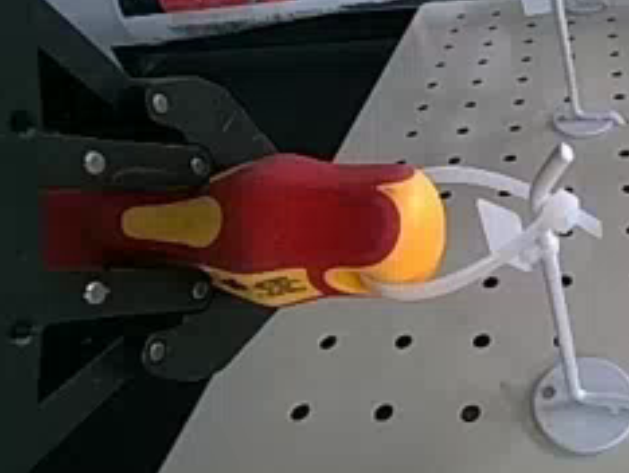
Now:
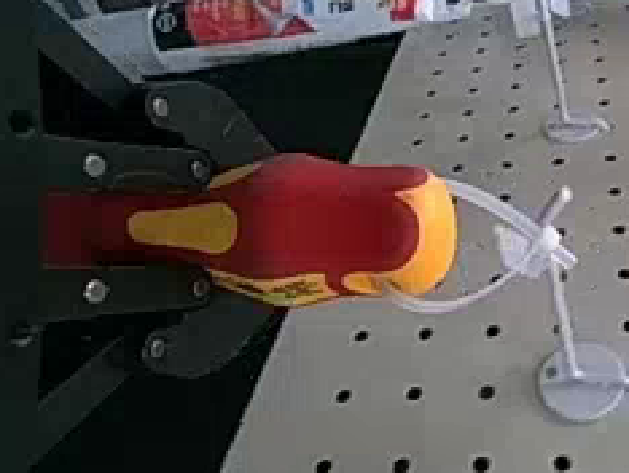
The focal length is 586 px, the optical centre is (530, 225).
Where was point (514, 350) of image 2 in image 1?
[505, 365]
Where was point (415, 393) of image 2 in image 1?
[385, 412]
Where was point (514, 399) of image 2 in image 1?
[504, 422]
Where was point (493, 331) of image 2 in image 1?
[481, 341]
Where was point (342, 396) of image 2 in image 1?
[298, 412]
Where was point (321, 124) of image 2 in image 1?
[313, 117]
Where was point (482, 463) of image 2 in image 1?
out of view
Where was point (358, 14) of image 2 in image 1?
out of view
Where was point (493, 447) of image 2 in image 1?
out of view
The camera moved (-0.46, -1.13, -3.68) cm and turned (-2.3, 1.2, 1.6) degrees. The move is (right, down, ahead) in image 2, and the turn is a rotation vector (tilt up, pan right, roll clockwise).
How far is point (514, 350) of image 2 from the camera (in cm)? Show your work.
Match in image 1: (505, 365)
Lens distortion: small
Corrected for the turn = (505, 365) rotated by (2.3, -1.2, -1.6) degrees = (497, 341)
Shift in x = 497 - 514 = -17 px
Pixels from centre = 497 - 530 = -33 px
Depth = (focal length * move right - pixels from centre * move ahead) / shift = (586 * (-0.46) - (-33) * (-3.68)) / (-17) = (-269.56 - 121.44) / (-17) = -391 / (-17) = 23.0 cm
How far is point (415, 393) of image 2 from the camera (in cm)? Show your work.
Match in image 1: (385, 412)
Lens distortion: small
Corrected for the turn = (385, 412) rotated by (2.3, -1.2, -1.6) degrees = (379, 391)
Shift in x = 379 - 415 = -36 px
Pixels from centre = 379 - 530 = -151 px
Depth = (focal length * move right - pixels from centre * move ahead) / shift = (586 * (-0.46) - (-151) * (-3.68)) / (-36) = (-269.56 - 555.68) / (-36) = -825.24 / (-36) = 22.9 cm
